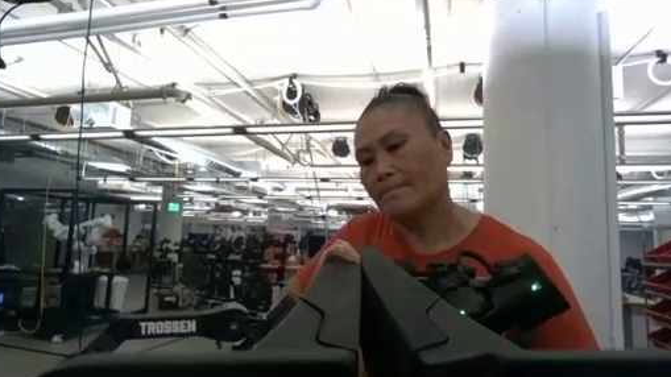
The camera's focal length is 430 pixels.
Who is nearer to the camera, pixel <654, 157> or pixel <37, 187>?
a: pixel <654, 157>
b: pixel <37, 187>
a
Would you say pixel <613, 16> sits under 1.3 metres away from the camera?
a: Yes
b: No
b
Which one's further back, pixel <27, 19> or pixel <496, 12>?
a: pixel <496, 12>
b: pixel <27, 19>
b
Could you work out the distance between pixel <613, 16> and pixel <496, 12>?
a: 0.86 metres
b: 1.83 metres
a
